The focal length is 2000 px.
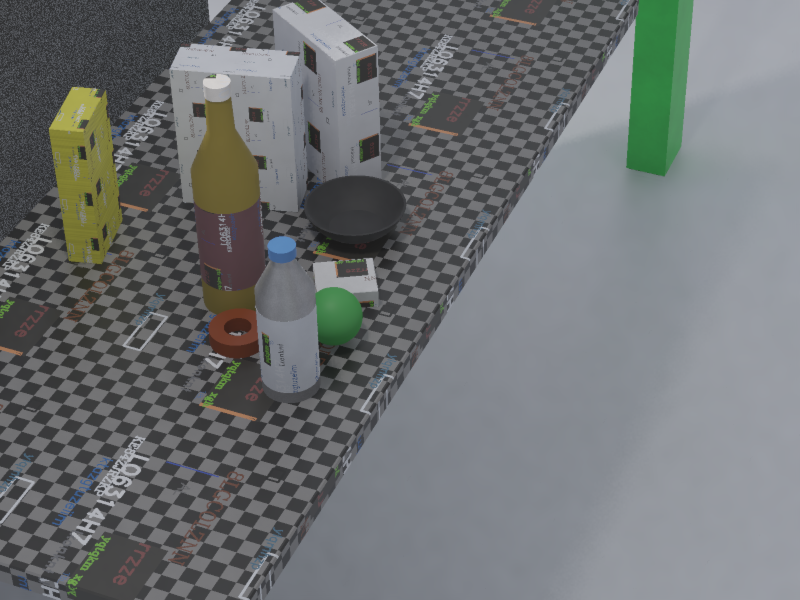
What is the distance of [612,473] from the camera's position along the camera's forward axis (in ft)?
10.17

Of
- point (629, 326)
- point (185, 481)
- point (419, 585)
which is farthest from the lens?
point (629, 326)

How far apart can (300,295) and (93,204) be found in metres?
0.36

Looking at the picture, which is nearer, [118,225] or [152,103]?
[118,225]

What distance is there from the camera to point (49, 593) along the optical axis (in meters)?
2.03

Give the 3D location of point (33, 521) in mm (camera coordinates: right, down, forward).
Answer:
(-381, 230, 2082)

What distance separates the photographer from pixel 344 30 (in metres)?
2.44

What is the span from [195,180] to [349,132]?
0.29 m

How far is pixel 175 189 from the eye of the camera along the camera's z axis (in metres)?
2.54

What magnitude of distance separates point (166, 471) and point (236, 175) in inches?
13.33

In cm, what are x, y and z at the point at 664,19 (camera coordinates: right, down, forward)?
(46.3, -49.1, 350.8)

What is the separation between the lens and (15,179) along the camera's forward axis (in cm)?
279.7

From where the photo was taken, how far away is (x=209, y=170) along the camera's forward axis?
87.35 inches

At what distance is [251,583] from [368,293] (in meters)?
0.45

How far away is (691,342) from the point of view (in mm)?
3341

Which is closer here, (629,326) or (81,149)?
(81,149)

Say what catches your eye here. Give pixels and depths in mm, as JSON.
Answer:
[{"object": "box", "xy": [255, 111], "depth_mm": 2411}, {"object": "ball", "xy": [337, 315], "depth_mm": 2251}]

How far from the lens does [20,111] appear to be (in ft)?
9.07
